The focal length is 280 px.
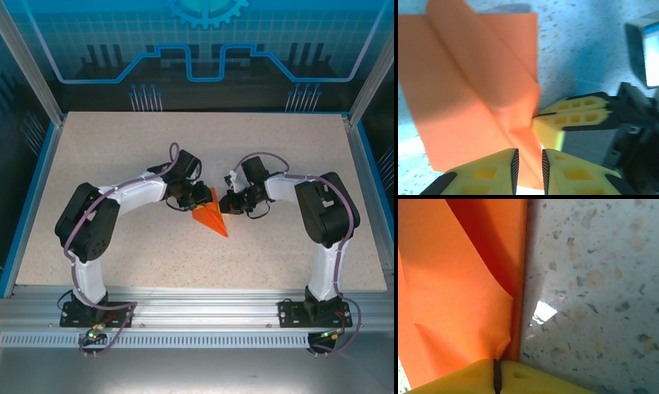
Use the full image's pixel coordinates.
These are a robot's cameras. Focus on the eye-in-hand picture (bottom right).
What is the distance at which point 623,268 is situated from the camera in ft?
0.215

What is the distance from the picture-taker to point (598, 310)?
0.235 feet

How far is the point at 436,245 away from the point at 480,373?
45mm

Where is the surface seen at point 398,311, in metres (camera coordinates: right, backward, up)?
(-0.063, -0.131, -0.008)

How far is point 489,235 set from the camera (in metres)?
0.082

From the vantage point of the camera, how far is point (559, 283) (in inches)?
3.01

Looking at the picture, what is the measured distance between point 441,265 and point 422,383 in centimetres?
6.7

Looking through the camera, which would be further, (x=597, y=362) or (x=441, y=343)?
(x=441, y=343)

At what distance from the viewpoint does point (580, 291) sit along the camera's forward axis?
0.073 m

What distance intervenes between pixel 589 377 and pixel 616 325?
17mm

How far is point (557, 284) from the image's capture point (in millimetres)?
77

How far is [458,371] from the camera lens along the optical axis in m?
0.080

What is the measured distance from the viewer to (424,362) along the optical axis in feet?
0.407

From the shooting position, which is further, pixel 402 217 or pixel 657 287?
pixel 402 217

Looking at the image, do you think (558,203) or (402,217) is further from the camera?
(402,217)

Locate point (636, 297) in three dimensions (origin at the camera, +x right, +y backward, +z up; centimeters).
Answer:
(2.4, -6.6, 0.0)

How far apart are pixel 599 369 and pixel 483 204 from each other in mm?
55
